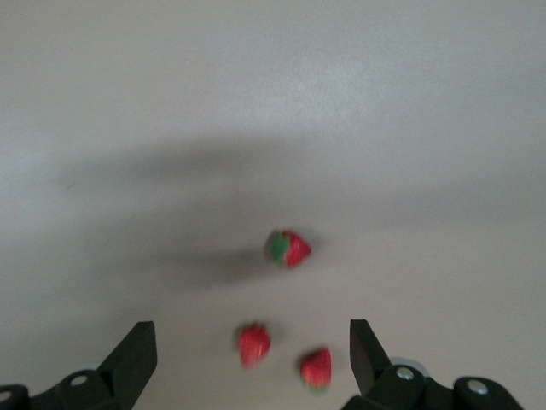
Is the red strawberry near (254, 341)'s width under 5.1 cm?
Yes.
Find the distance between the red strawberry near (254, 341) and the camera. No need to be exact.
Around 30 cm.
